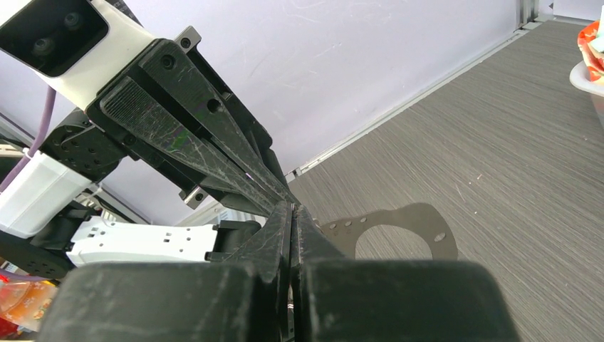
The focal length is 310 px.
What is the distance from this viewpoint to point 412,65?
2.346ft

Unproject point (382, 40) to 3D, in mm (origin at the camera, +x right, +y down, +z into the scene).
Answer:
(181, -289, 662)

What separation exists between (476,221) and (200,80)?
418mm

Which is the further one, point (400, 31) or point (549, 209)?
point (400, 31)

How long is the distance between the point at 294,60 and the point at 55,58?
538mm

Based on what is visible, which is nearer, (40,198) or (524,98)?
(40,198)

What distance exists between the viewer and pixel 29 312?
1.904ft

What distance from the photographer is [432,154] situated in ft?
1.795

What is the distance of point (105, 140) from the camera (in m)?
0.258

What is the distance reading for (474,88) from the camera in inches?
23.99

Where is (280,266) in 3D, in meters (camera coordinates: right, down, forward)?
(-0.004, 0.023, 0.077)

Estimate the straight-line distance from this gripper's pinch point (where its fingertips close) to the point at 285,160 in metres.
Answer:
0.624

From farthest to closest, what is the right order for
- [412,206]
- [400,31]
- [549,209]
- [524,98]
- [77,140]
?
[400,31], [524,98], [412,206], [549,209], [77,140]

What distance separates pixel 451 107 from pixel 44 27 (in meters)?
0.630

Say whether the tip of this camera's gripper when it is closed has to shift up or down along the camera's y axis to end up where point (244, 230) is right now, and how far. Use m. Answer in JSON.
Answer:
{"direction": "down", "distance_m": 0.060}

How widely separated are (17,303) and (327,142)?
71.0cm

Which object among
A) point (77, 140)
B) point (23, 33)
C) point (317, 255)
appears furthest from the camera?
point (77, 140)

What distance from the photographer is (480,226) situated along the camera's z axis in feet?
1.388

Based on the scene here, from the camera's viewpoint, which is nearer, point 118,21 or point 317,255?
point 317,255

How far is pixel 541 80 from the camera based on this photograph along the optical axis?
54.3 centimetres

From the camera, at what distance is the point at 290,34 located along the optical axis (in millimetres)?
605

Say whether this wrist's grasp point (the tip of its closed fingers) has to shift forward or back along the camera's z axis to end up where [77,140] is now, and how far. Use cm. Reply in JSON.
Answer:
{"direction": "forward", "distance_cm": 11.0}

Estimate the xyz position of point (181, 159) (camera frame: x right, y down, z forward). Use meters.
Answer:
(-0.064, -0.008, 0.167)

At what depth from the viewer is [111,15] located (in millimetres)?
146

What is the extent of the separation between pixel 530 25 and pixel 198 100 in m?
0.826

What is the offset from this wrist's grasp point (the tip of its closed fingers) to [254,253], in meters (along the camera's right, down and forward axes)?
(-0.009, 0.004, -0.063)

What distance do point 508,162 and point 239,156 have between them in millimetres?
462
